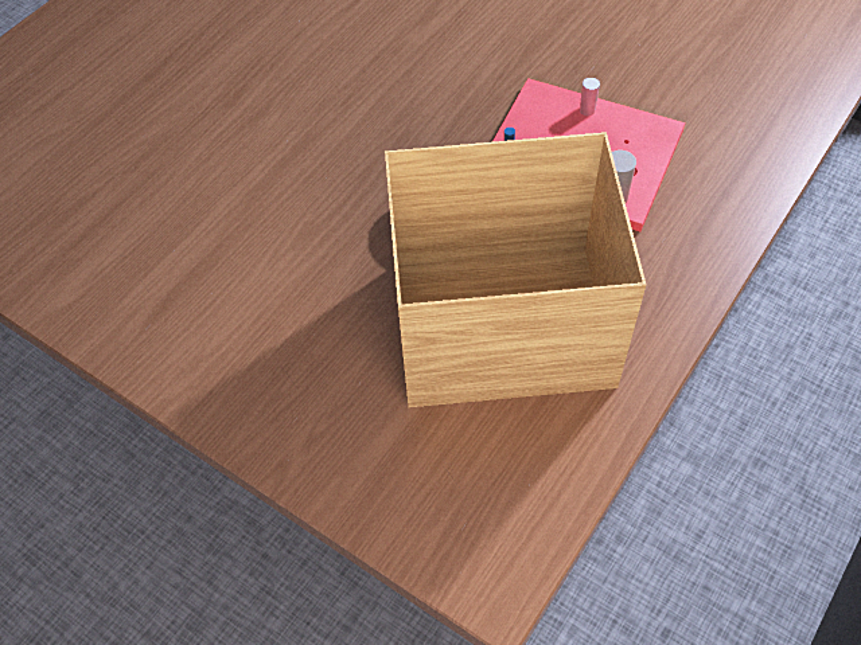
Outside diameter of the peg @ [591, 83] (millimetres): 19
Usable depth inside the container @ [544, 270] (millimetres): 172
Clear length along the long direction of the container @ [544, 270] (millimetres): 201
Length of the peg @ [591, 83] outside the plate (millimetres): 42
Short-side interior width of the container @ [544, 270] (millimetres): 170
